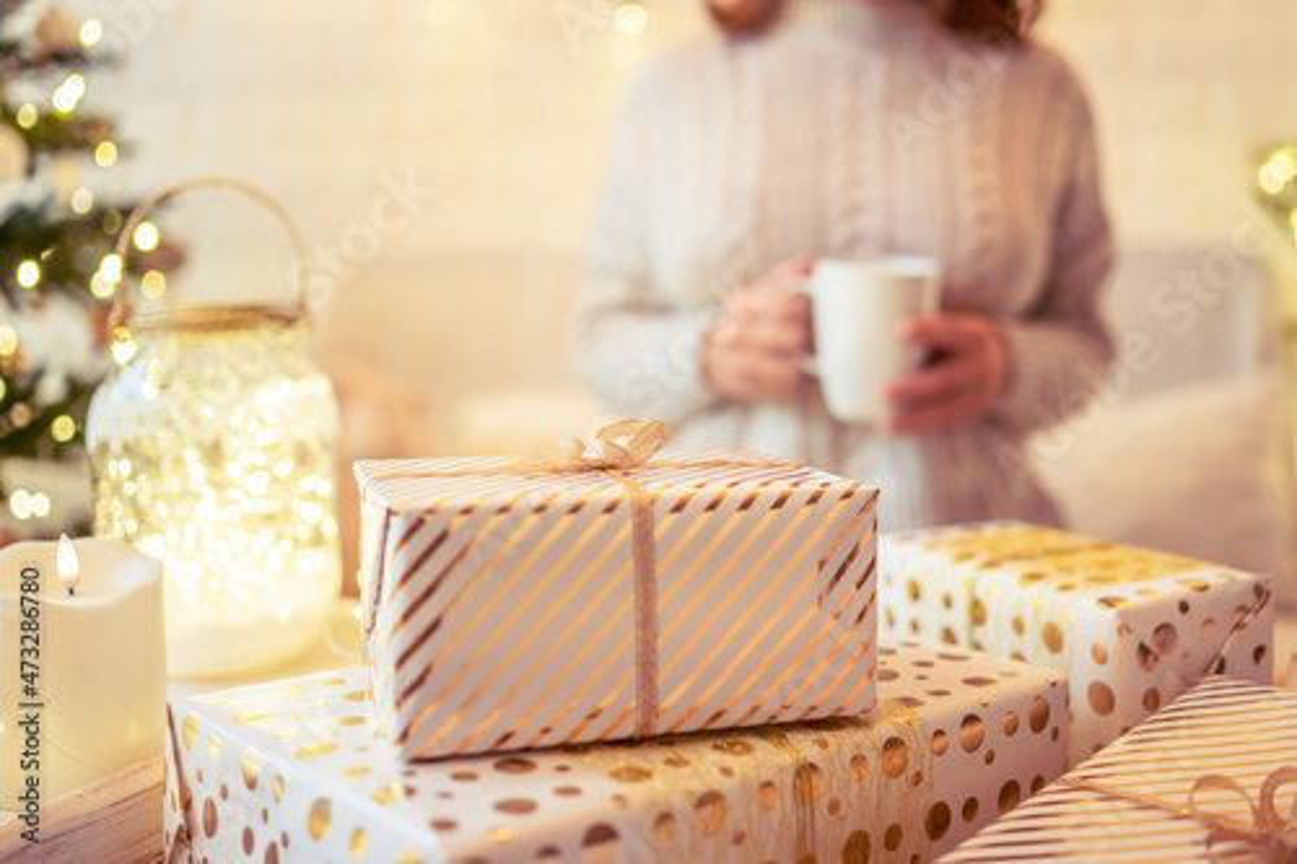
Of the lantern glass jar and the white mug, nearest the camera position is the lantern glass jar.
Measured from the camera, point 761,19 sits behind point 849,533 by seventy-eight centimetres.
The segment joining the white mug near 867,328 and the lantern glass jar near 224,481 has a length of forty-seven centimetres.
